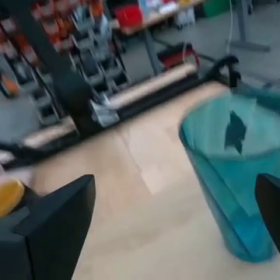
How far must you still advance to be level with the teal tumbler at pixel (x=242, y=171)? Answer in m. 0.048
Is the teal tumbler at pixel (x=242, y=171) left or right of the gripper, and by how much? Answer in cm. right by 4.8
